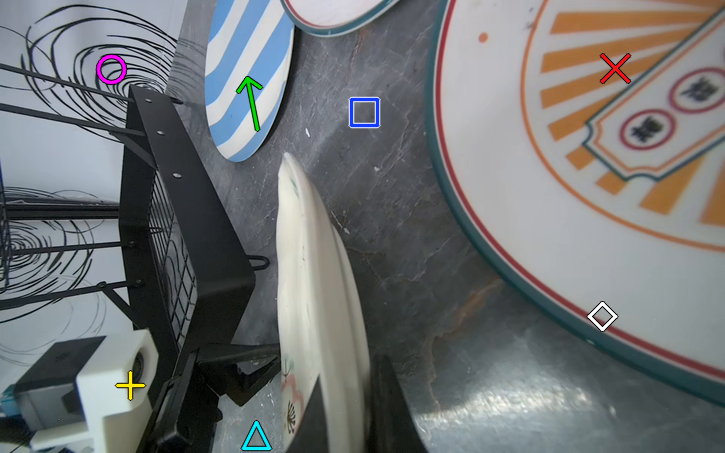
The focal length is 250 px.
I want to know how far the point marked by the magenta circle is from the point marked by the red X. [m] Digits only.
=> 0.756
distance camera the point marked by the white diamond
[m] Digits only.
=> 0.089
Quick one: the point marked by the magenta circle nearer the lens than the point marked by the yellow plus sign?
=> No
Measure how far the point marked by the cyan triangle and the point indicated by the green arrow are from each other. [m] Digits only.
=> 0.386
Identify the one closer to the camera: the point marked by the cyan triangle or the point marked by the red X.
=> point marked by the red X
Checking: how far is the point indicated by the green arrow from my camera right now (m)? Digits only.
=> 0.276
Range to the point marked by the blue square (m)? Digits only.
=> 0.177
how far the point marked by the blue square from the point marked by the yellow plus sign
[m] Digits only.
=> 0.214
